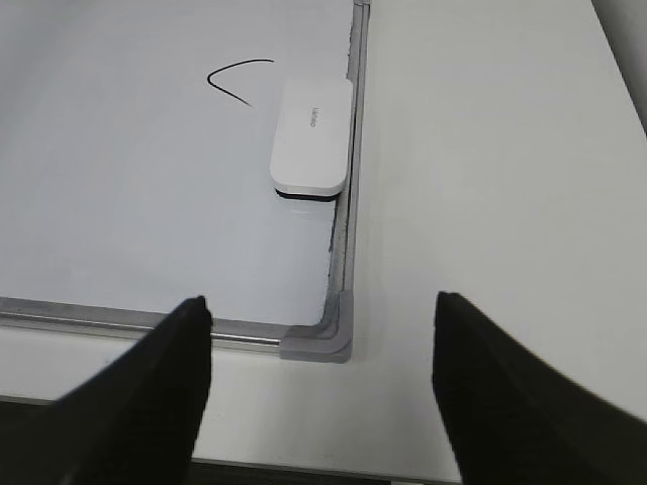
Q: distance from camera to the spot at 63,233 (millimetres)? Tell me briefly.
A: In camera coordinates, the spot at 63,233 has a depth of 373 mm.
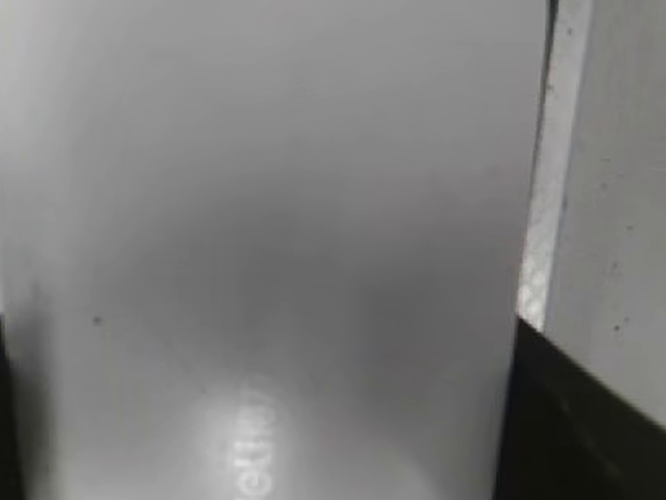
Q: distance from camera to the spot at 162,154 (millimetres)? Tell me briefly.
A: In camera coordinates, the spot at 162,154 has a depth of 87 mm.
